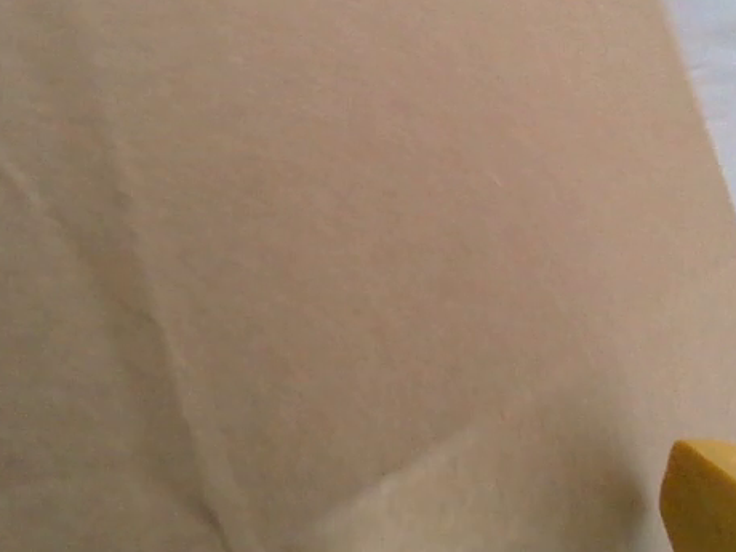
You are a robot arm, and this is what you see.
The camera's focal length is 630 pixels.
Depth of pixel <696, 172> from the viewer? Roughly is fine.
about 19 centimeters
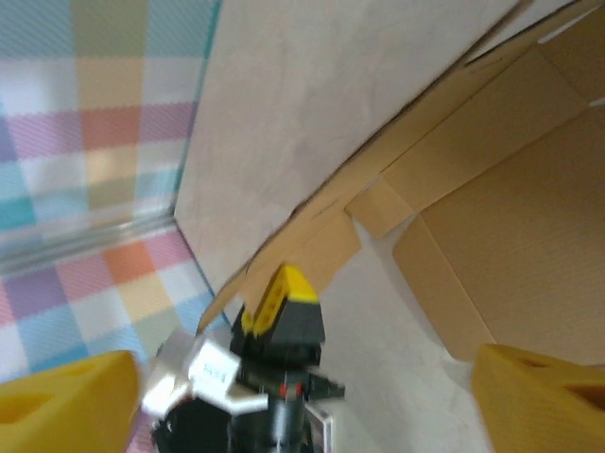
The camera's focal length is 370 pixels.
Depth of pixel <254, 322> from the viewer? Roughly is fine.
about 29 centimeters
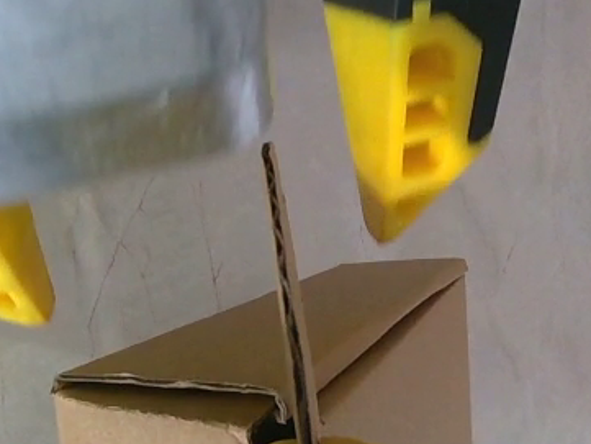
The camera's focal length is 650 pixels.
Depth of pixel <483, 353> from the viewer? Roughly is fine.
about 34 centimeters
